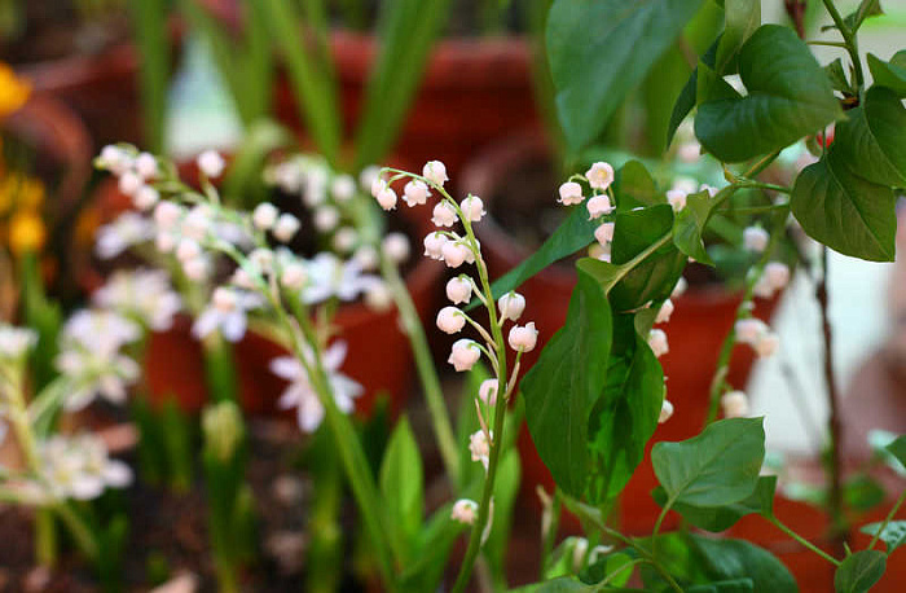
Input: How much does the green leaf at 568,385 measure along its longest side (cm)? Digits only.
Output: 7.3
Input: Which has more distance from the camera: the green leaf at 568,385 or the cluster of white flowers at 75,470?
Output: cluster of white flowers
Input: I'm curious how wide the heart-shaped leaf at 768,99 is. Report lengths in cm. Digits only.
Output: 4.7
